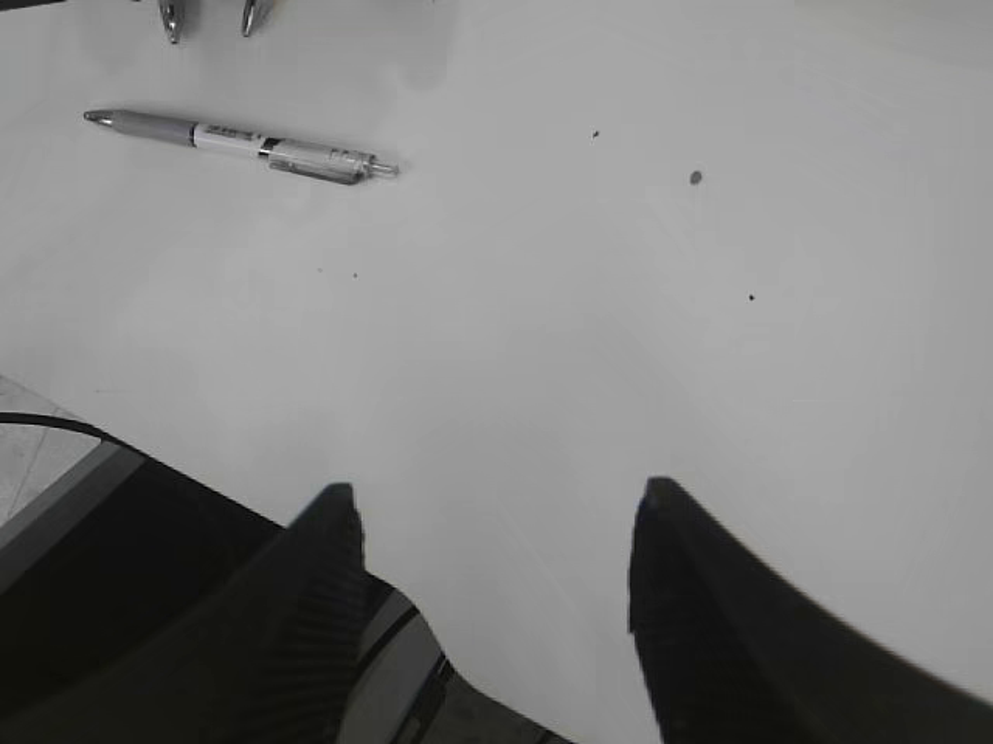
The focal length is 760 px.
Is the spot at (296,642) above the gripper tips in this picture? No.
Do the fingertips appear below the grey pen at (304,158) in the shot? Yes.
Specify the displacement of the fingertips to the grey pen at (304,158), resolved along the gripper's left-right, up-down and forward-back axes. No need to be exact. Left 83 millimeters / up 4 millimeters / forward 265 millimeters.
